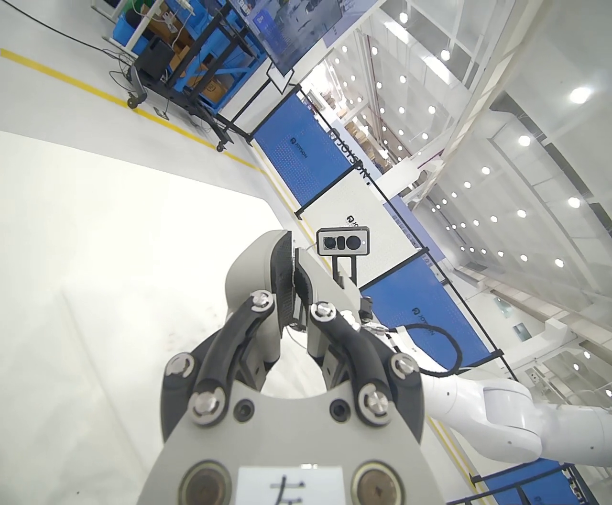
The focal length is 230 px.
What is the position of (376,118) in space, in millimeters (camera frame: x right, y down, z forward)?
(2128, -3601, 6033)

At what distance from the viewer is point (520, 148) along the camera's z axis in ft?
12.164

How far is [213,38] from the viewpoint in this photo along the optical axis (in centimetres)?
197.4

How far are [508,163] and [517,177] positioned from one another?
312mm

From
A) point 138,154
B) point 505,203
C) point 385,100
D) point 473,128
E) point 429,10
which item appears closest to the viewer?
point 138,154

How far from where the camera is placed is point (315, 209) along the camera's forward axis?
330.3 cm

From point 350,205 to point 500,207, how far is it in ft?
13.914

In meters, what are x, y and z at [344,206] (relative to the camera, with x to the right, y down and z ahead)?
(0.639, -0.629, 3.131)

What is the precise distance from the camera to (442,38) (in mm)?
3544

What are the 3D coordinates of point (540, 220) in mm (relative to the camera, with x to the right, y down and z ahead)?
(4710, -630, 4112)

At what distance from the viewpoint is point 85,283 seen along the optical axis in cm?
22.8

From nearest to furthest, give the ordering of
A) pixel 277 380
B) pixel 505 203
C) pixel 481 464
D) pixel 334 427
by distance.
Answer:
1. pixel 334 427
2. pixel 277 380
3. pixel 481 464
4. pixel 505 203

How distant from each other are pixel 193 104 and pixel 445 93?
4.249 metres

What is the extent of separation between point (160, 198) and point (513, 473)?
458.3 cm

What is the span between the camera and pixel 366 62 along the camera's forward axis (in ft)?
16.555

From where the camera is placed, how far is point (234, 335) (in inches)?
3.11

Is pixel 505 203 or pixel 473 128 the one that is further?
pixel 505 203

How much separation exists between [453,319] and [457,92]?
12.502 ft

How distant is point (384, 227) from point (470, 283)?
4.459m

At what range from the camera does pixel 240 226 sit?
21.58 inches

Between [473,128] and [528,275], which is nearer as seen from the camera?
[473,128]

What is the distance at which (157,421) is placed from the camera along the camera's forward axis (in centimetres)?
21.4

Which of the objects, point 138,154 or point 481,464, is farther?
point 481,464
